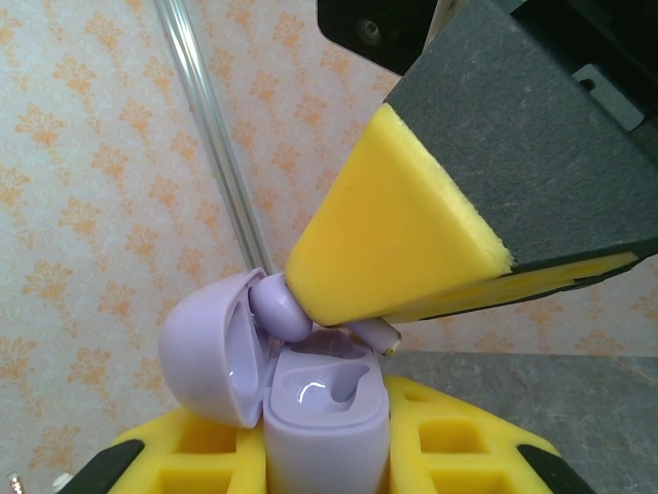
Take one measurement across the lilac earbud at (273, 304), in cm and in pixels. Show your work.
Real size ≈ 1.4 cm
Edge pixels: (259, 281), (296, 341)
Size in the image = √((296 − 259)² + (341 − 281)²) = 70 px
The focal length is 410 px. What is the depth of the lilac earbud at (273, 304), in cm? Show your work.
Distance = focal length × real size ÷ size in the image = 410 × 1.4 ÷ 70 = 8.2 cm
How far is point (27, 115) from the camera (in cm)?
49.6
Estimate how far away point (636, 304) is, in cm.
52.7
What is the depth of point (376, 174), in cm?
6.7
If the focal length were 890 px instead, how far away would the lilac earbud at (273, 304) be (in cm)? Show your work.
Distance = focal length × real size ÷ size in the image = 890 × 1.4 ÷ 70 = 17.8 cm
